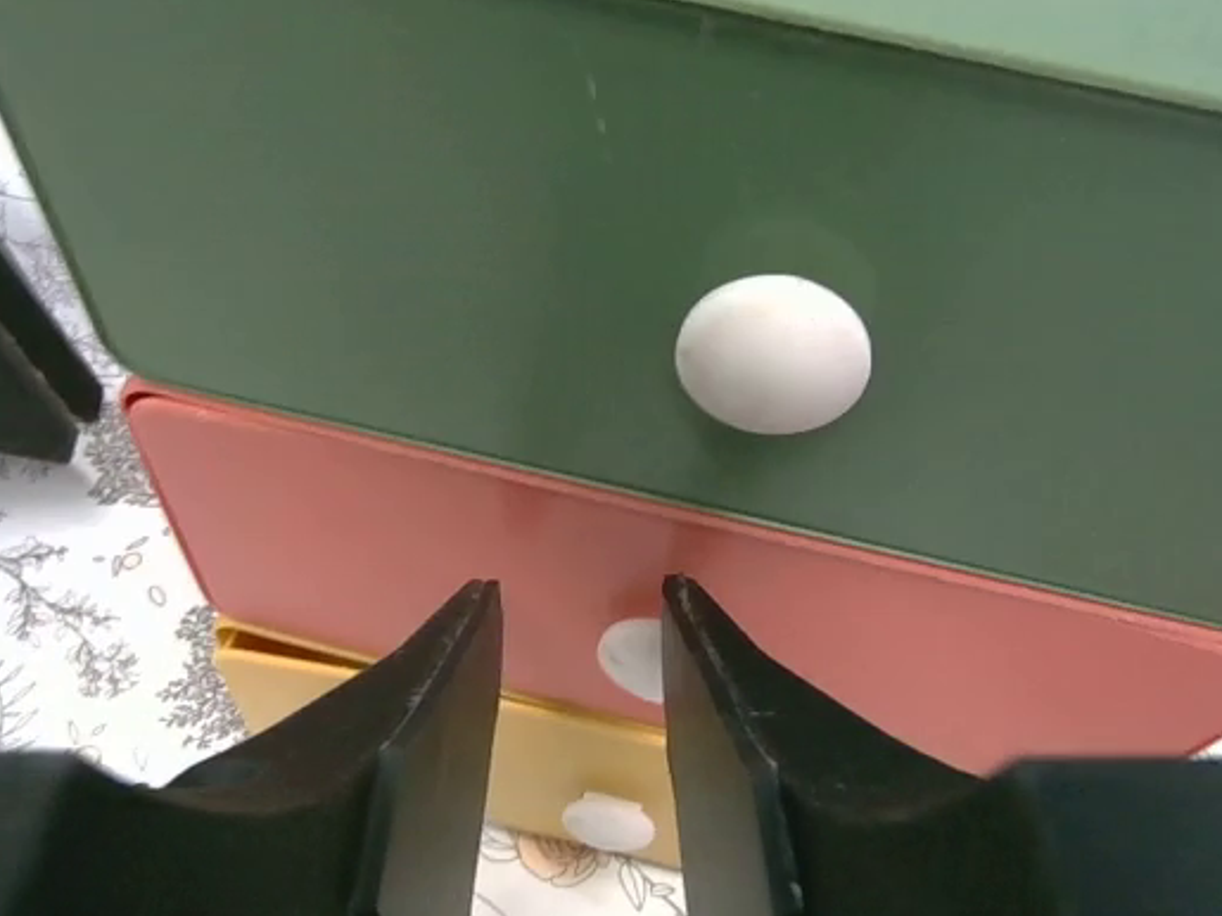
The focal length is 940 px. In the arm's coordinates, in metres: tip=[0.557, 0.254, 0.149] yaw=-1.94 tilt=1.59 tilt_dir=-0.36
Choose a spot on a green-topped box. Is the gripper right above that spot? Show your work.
Green-topped box: at (409, 172)
Going straight down, the gripper lands at: (578, 600)
Gap right in the picture ≈ -0.026 m
Gap up in the picture ≈ 0.010 m
Picture right, in the arm's axes = (cos(yaw), sin(yaw)) = (cos(-1.94), sin(-1.94)) = (-0.361, -0.933)
Picture up, in the arm's axes = (-sin(yaw), cos(yaw)) = (0.933, -0.361)
Move = gap right × picture right + gap up × picture up = -0.026 × (-0.361, -0.933) + 0.010 × (0.933, -0.361) = (0.019, 0.021) m
New position = tip + move = (0.557, 0.254) + (0.019, 0.021) = (0.576, 0.275) m
Distance to move = √(0.019² + 0.021²) = 0.028 m
Lined up (within 0.02 m)? 0.028 ≥ 0.02, so no
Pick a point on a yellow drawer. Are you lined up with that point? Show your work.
Yellow drawer: at (556, 755)
Going straight down, the gripper lands at: (578, 600)
Gap right in the picture ≈ 0.002 m
Gap up in the picture ≈ 0.005 m, ignoring height (the point only appears below the landing spot because of the viewpoint)
Picture right, in the arm's axes = (cos(yaw), sin(yaw)) = (cos(-1.94), sin(-1.94)) = (-0.361, -0.933)
Picture up, in the arm's axes = (-sin(yaw), cos(yaw)) = (0.933, -0.361)
Move = gap right × picture right + gap up × picture up = 0.002 × (-0.361, -0.933) + 0.005 × (0.933, -0.361) = (0.004, -0.004) m
New position = tip + move = (0.557, 0.254) + (0.004, -0.004) = (0.561, 0.250) m
Distance to move = √(0.004² + (-0.004)²) = 0.006 m
Lined up (within 0.02 m)? 0.006 < 0.02, so yes
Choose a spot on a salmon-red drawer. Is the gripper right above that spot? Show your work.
Salmon-red drawer: at (326, 535)
Going straight down, the gripper lands at: (578, 600)
Gap right in the picture ≈ -0.043 m
Gap up in the picture ≈ 0.015 m
Picture right, in the arm's axes = (cos(yaw), sin(yaw)) = (cos(-1.94), sin(-1.94)) = (-0.361, -0.933)
Picture up, in the arm's axes = (-sin(yaw), cos(yaw)) = (0.933, -0.361)
Move = gap right × picture right + gap up × picture up = -0.043 × (-0.361, -0.933) + 0.015 × (0.933, -0.361) = (0.030, 0.035) m
New position = tip + move = (0.557, 0.254) + (0.030, 0.035) = (0.587, 0.289) m
Distance to move = √(0.030² + 0.035²) = 0.046 m
Lined up (within 0.02 m)? 0.046 ≥ 0.02, so no
